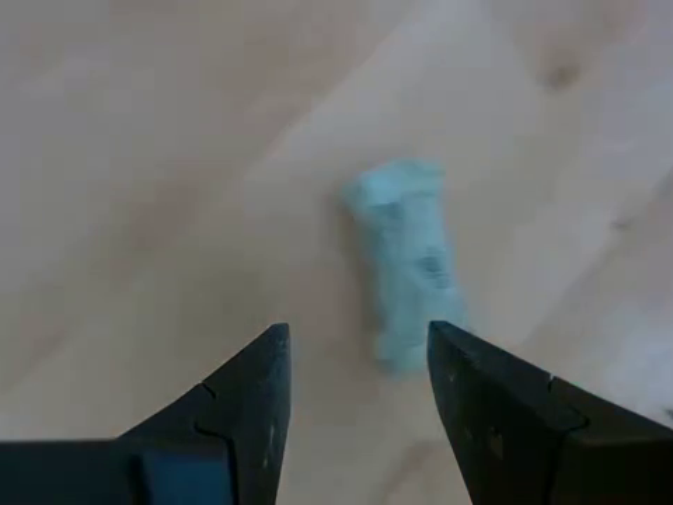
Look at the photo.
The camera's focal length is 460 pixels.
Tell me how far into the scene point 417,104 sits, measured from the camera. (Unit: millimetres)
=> 122
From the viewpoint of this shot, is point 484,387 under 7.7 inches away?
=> yep
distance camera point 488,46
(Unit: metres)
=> 0.129
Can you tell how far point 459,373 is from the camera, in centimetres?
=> 8.8
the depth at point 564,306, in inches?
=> 5.5
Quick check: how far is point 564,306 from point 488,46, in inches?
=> 3.1
